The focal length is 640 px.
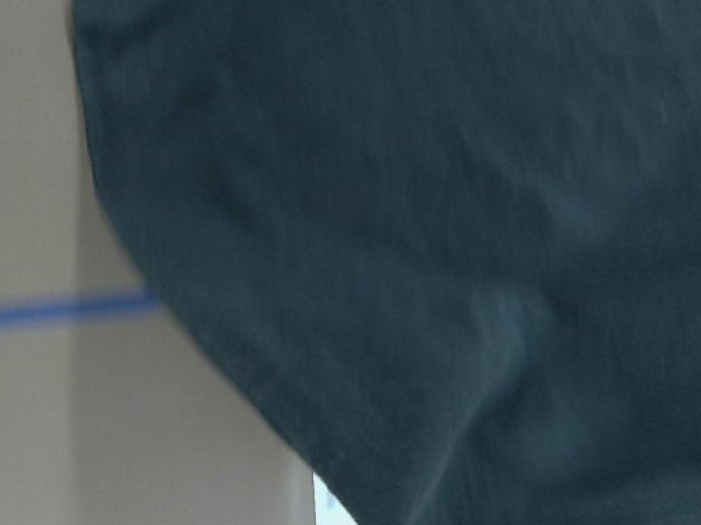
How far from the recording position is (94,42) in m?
0.306

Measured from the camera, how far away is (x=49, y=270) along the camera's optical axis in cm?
31.8

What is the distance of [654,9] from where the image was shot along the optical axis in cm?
34.0

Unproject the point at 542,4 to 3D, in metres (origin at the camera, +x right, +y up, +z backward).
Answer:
(0.099, 0.133, -0.331)

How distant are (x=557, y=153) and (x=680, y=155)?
0.069m

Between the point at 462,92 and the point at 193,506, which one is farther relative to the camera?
the point at 193,506

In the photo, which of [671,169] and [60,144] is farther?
[671,169]

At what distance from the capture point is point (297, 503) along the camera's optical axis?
1.269ft

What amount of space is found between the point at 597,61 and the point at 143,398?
29.7 cm

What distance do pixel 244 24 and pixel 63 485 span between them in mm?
256

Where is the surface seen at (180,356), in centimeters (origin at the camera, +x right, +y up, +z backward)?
(-9.1, -5.1, -34.6)

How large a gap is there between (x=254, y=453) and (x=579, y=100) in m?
0.262

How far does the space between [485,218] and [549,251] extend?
0.036m

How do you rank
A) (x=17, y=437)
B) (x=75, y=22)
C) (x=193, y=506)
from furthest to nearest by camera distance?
(x=193, y=506), (x=17, y=437), (x=75, y=22)

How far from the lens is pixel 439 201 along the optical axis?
0.317m

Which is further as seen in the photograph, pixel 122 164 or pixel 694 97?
pixel 694 97

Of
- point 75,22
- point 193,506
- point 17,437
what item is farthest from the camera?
point 193,506

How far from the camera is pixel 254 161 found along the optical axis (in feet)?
1.019

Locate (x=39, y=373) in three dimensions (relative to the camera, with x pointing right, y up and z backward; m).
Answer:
(-0.157, -0.056, -0.324)

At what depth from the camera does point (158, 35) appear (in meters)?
0.313

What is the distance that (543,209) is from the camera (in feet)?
1.047

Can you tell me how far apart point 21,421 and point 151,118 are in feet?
0.546

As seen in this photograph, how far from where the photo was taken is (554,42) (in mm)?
331
